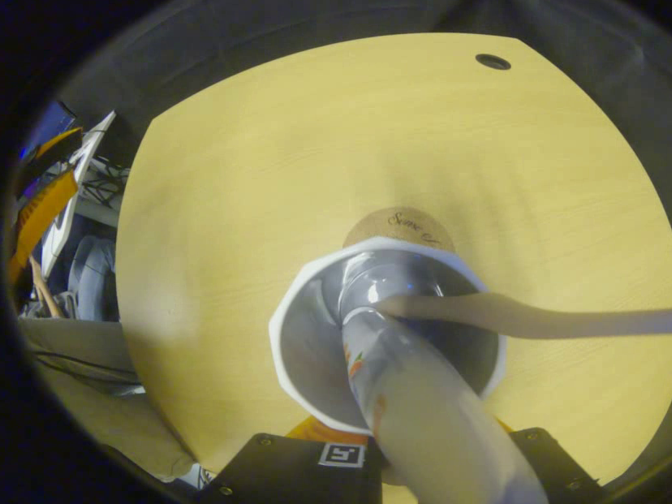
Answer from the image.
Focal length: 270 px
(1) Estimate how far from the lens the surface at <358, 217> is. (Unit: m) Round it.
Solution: 0.23
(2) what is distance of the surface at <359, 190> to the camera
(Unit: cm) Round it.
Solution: 23
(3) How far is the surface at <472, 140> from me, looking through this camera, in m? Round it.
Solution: 0.22
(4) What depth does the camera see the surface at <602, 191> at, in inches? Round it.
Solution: 7
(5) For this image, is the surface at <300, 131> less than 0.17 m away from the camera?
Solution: no
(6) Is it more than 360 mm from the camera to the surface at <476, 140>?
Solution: no
